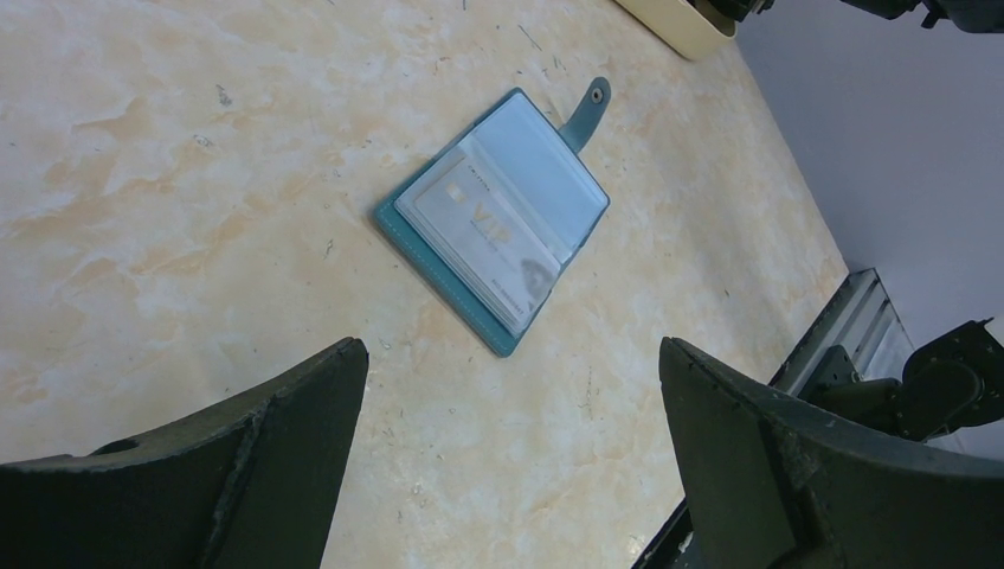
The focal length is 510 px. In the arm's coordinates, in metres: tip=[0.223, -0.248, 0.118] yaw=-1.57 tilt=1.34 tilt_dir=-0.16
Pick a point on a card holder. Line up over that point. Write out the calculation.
Card holder: pixel (528, 177)
Spot straight below the gripper: (377, 407)
Gap right in the image ≈ 0.076 m
Gap up in the image ≈ 0.147 m
Image right, in the arm's axes = (cos(yaw), sin(yaw)) = (cos(-1.57), sin(-1.57)) = (0.001, -1.000)
Image up, in the arm's axes = (-sin(yaw), cos(yaw)) = (1.000, 0.001)
Move = gap right × image right + gap up × image up = 0.076 × (0.001, -1.000) + 0.147 × (1.000, 0.001) = (0.147, -0.076) m
Target = tip + move = (0.223, -0.248) + (0.147, -0.076) = (0.370, -0.324) m
Length of the move = √(0.147² + (-0.076)²) = 0.165 m
Lined up before moving (within 0.02 m)? 0.165 ≥ 0.02, so no
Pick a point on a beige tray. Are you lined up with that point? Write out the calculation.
Beige tray: pixel (692, 29)
Spot straight below the gripper: (377, 407)
Gap right in the image ≈ 0.245 m
Gap up in the image ≈ 0.365 m
Image right, in the arm's axes = (cos(yaw), sin(yaw)) = (cos(-1.57), sin(-1.57)) = (0.001, -1.000)
Image up, in the arm's axes = (-sin(yaw), cos(yaw)) = (1.000, 0.001)
Move = gap right × image right + gap up × image up = 0.245 × (0.001, -1.000) + 0.365 × (1.000, 0.001) = (0.365, -0.245) m
Target = tip + move = (0.223, -0.248) + (0.365, -0.245) = (0.588, -0.493) m
Length of the move = √(0.365² + (-0.245)²) = 0.440 m
Lined up (within 0.02 m)? 0.440 ≥ 0.02, so no
